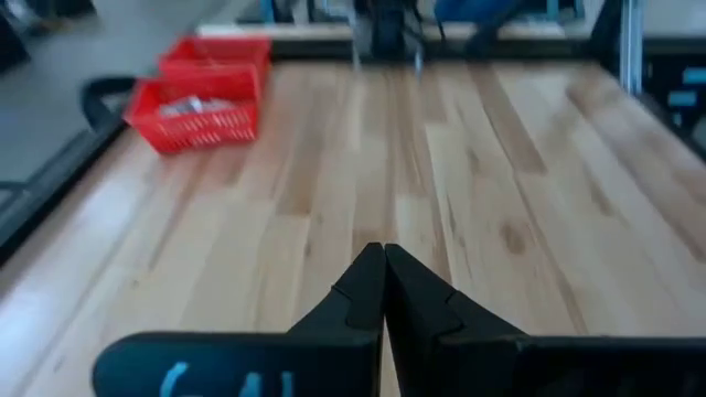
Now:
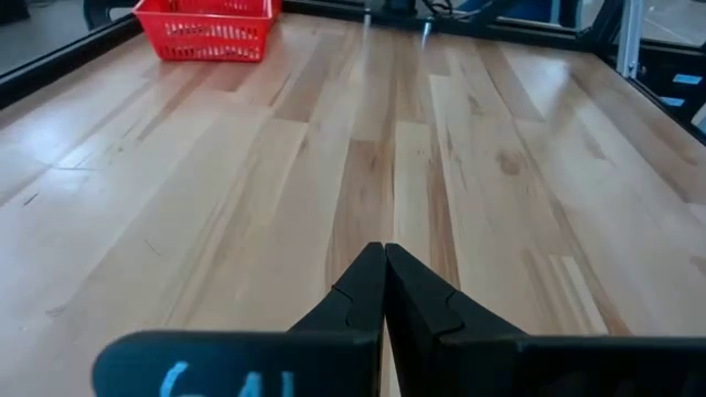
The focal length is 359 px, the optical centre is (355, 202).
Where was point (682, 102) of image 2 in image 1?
[691, 99]
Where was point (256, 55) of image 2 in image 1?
[251, 135]
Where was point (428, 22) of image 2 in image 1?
[418, 55]
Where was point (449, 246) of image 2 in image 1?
hidden
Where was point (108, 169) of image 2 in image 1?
[128, 310]
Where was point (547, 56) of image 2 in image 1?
[546, 74]
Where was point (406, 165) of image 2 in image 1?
hidden
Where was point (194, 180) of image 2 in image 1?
[209, 312]
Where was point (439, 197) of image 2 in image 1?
hidden
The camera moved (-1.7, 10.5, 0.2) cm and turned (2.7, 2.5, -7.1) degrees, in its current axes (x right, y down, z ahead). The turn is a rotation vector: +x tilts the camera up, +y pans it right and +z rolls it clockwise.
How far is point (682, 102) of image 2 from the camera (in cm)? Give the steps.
In image 1: (691, 99)
Lens distortion: small
With the camera's turn undone = (691, 99) rotated by (-2.7, -2.5, 7.1) degrees = (668, 160)
Parallax in y = 160 − 102 = 58 px
Pixels from centre = 160 − 202 = -42 px
Depth = (focal length × move down − pixels from centre × move ahead) ÷ parallax = (359 × 10.5 − (-42) × 0.2) ÷ 58 = (3769.5 − (-8.4)) ÷ 58 = 3777.9 ÷ 58 = 65.1 cm
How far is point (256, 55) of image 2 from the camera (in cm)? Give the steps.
In image 1: (251, 135)
Lens distortion: small
With the camera's turn undone = (251, 135) rotated by (-2.7, -2.5, 7.1) degrees = (243, 138)
Parallax in y = 138 − 55 = 83 px
Pixels from centre = 138 − 202 = -64 px
Depth = (focal length × move down − pixels from centre × move ahead) ÷ parallax = (359 × 10.5 − (-64) × 0.2) ÷ 83 = (3769.5 − (-12.8)) ÷ 83 = 3782.3 ÷ 83 = 45.6 cm
